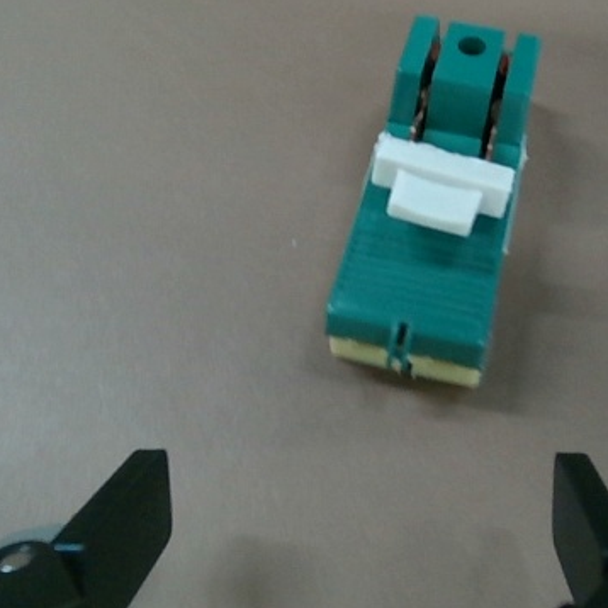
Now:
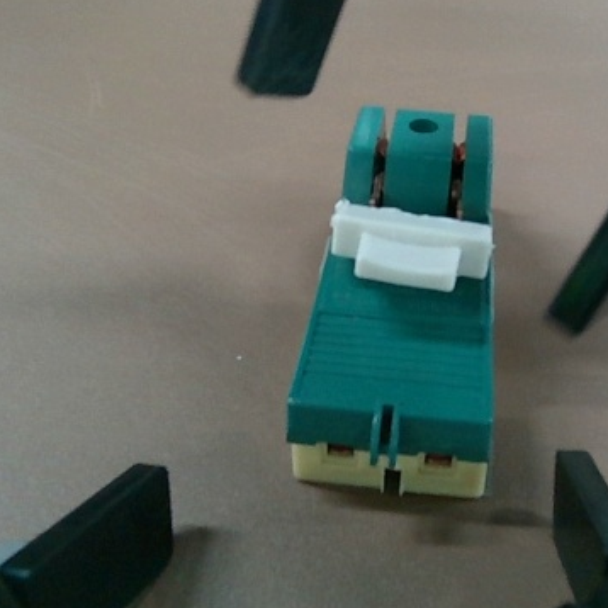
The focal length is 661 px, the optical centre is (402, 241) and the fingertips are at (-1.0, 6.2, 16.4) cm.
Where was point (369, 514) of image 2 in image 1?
[387, 388]
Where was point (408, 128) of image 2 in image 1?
[457, 48]
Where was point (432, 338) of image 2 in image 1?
[448, 265]
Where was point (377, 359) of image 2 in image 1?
[400, 280]
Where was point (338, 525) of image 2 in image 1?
[361, 398]
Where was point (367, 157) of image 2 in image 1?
[414, 79]
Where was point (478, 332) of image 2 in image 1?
[488, 263]
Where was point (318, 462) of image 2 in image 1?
[350, 348]
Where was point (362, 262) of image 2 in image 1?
[394, 204]
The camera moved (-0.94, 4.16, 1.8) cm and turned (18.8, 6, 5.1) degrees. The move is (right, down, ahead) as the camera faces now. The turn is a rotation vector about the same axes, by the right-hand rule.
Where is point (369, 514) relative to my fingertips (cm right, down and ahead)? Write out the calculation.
Match in image 1: (387, 388)
Lens distortion: small
With the camera's turn undone = (387, 388) rotated by (-18.8, -6, -5.1) degrees = (335, 650)
Shift in y = 650 - 514 = 136 px
Pixels from centre = 650 - 241 = 409 px
Depth = (focal length * move down - pixels from centre * move ahead) / shift = (661 * 4.16 - 409 * 1.8) / 136 = (2749.76 - 736.2) / 136 = 2013.56 / 136 = 14.8 cm
Right of the camera = (x - centre x) * depth / focal length = (369 - 402) * 14.8 / 661 = -0.7 cm
Down from the camera = (y - centre y) * depth / focal length = (514 - 241) * 14.8 / 661 = 6.1 cm
From the fingertips = (right, down, depth) - fingertips = (-0.7, 6.1, 14.8) - (-1.0, 6.2, 16.4) = (0.3, -0.1, -1.6) cm
Between the fingers? yes
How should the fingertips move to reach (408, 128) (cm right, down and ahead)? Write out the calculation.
Match in image 1: (457, 48)
Lens distortion: small
With the camera's turn undone = (457, 48) rotated by (-18.8, -6, -5.1) degrees = (379, 269)
Shift in y = 269 - 128 = 141 px
Pixels from centre = 269 - 241 = 28 px
Depth = (focal length * move down - pixels from centre * move ahead) / shift = (661 * 4.16 - 28 * 1.8) / 141 = (2749.76 - 50.4) / 141 = 2699.36 / 141 = 19.1 cm
Right of the camera = (x - centre x) * depth / focal length = (408 - 402) * 19.1 / 661 = 0.2 cm
Down from the camera = (y - centre y) * depth / focal length = (128 - 241) * 19.1 / 661 = -3.3 cm
From the fingertips = (right, down, depth) - fingertips = (0.2, -3.3, 19.1) - (-1.0, 6.2, 16.4) = (1.2, -9.5, 2.7) cm
Between the fingers? no
